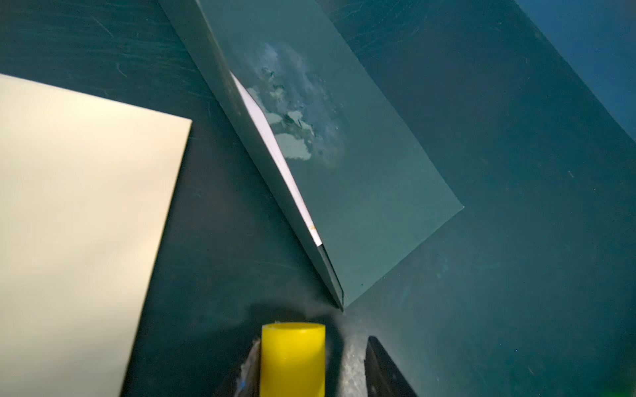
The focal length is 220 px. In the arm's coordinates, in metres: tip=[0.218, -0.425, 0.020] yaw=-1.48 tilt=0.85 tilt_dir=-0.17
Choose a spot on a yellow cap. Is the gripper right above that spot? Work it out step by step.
Yellow cap: at (292, 357)
Going straight down, the gripper lands at: (315, 337)
Error right in the image ≈ -0.011 m
Error up in the image ≈ -0.004 m
Image right, in the arm's axes = (cos(yaw), sin(yaw)) = (cos(-1.48), sin(-1.48)) = (0.091, -0.996)
Image up, in the arm's axes = (-sin(yaw), cos(yaw)) = (0.996, 0.091)
Move = error right × image right + error up × image up = -0.011 × (0.091, -0.996) + (-0.004) × (0.996, 0.091) = (-0.005, 0.011) m
New position = tip + move = (0.218, -0.425) + (-0.005, 0.011) = (0.213, -0.414) m
Length of the move = √((-0.005)² + 0.011²) = 0.012 m
Lined up (within 0.02 m)? 0.012 < 0.02, so yes
